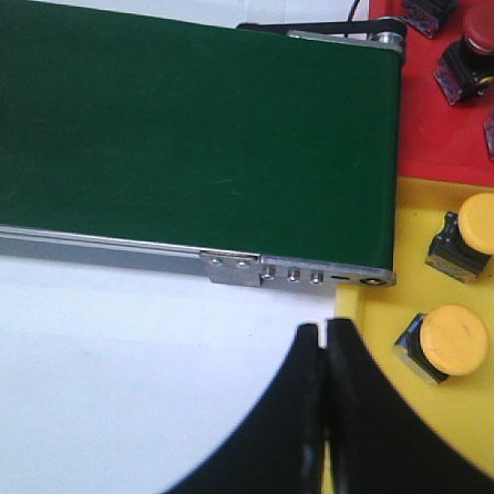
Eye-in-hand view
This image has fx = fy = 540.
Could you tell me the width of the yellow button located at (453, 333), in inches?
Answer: 1.4 in
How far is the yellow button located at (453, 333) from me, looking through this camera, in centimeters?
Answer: 29.7 cm
